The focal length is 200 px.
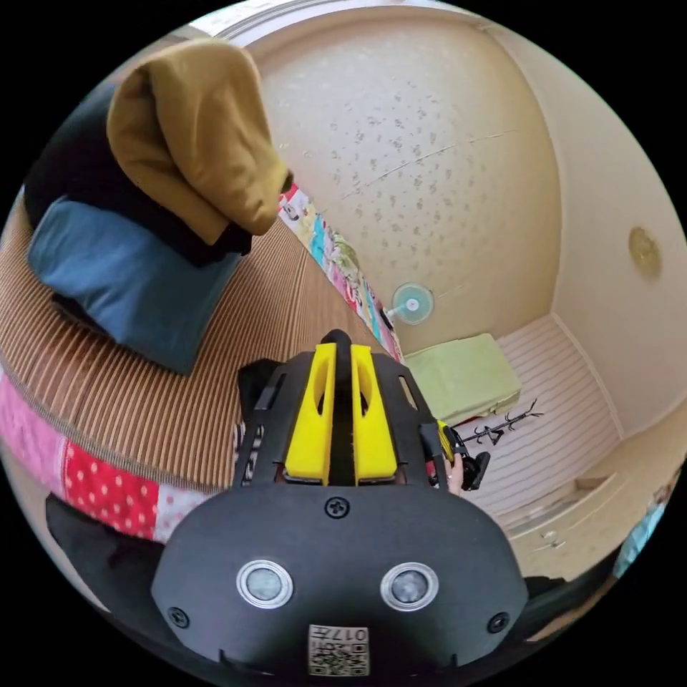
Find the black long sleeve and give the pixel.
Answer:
(342,339)

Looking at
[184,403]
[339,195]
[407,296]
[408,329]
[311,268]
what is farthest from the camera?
[408,329]

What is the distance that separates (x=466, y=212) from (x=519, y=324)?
2.639 meters

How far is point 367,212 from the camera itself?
1.687 meters

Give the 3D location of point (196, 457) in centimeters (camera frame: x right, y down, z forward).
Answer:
(-24.8, 17.8, 24.4)

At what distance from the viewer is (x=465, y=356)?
117.27 inches

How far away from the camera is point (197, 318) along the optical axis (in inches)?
11.89

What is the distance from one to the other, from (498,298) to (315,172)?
2983mm

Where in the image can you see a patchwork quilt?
(107,494)

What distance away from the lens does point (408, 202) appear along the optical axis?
5.306 feet

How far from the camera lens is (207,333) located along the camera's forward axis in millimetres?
370

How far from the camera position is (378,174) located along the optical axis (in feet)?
4.595

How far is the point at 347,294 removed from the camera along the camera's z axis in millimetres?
1439

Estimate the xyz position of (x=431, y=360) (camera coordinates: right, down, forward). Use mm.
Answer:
(1386, 181, 3162)

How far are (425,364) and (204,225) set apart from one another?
333.3cm

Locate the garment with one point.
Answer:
(250, 468)

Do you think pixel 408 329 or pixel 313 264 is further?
pixel 408 329

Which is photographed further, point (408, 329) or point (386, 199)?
point (408, 329)

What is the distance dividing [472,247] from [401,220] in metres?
0.993

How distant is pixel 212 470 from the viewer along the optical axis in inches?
10.19
